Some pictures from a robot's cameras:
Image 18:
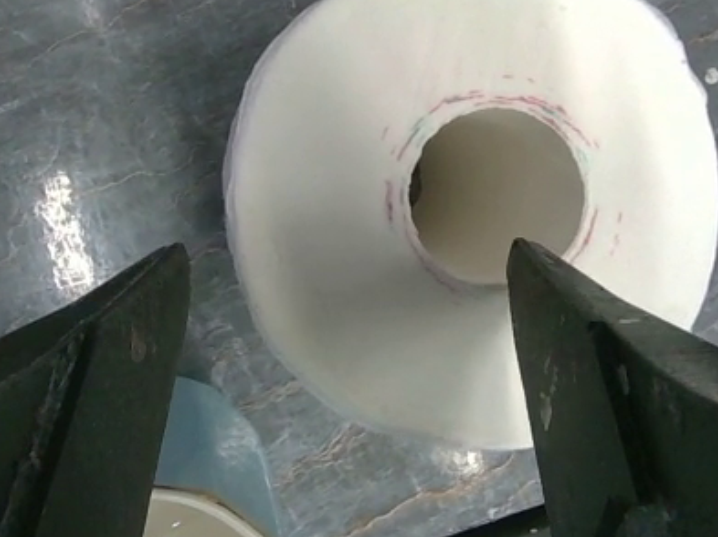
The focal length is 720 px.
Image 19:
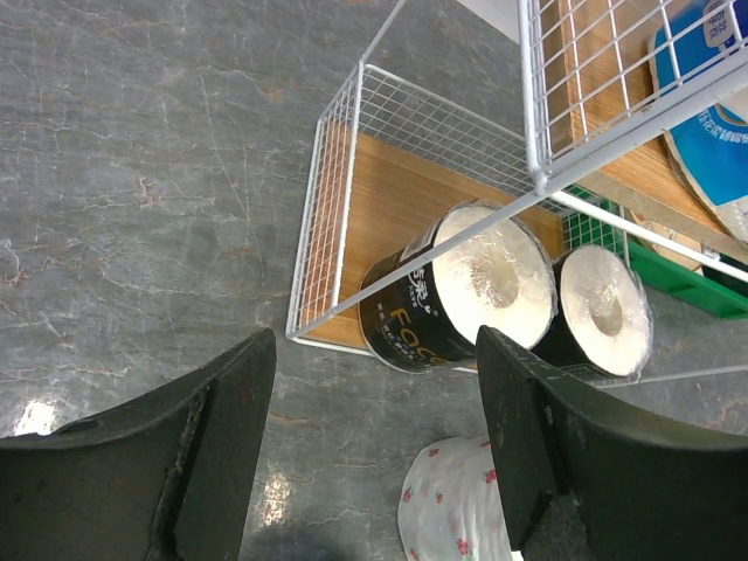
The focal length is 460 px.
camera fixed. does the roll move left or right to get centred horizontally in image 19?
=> Left.
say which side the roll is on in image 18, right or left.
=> Right.
